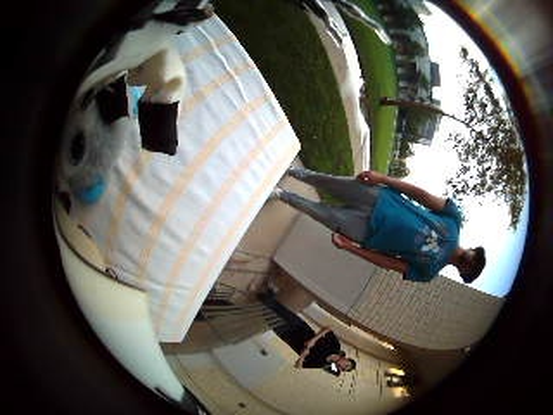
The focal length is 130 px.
In this photo, of the spot at pixel (375, 206) and the spot at pixel (266, 177), the one closer to the camera is the spot at pixel (266, 177).
How much farther the spot at pixel (367, 223) is than the spot at pixel (254, 90) from the camera: 19.1 in.
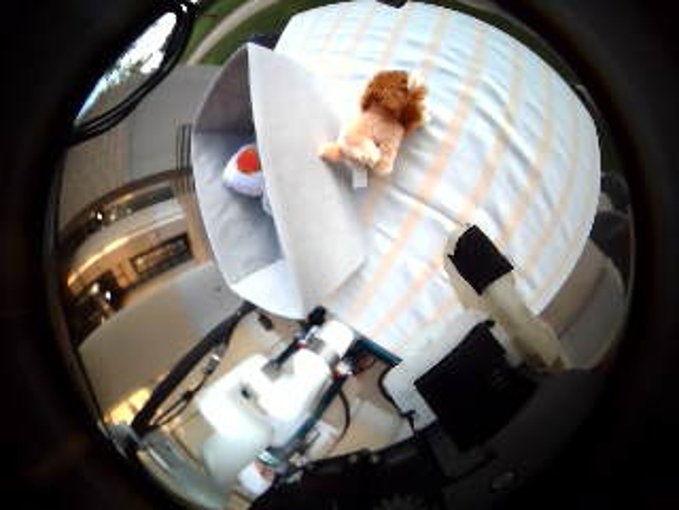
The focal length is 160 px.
In this photo, of the spot at pixel (406, 326) and the spot at pixel (289, 232), the one closer to the camera is the spot at pixel (289, 232).
How much farther the spot at pixel (427, 296) is than the spot at pixel (334, 243) from the camera: 1.9 in.
